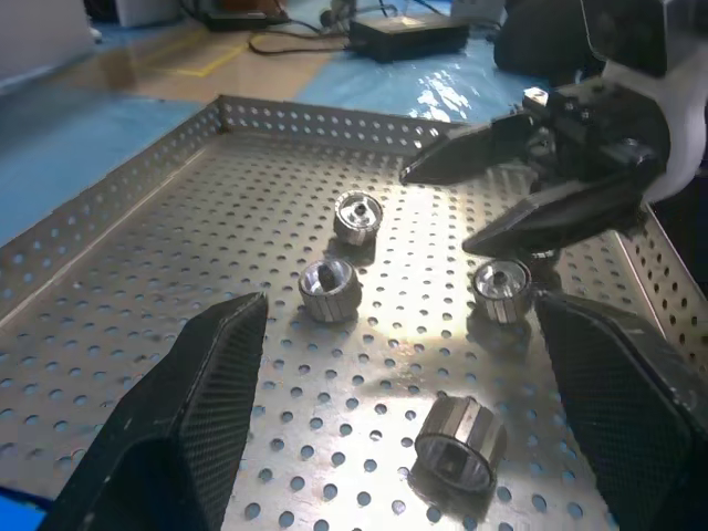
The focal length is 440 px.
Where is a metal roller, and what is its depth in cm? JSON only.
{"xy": [460, 443], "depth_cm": 17.7}
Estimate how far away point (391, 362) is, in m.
0.254
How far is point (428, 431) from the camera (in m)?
0.186
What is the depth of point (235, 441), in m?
0.079
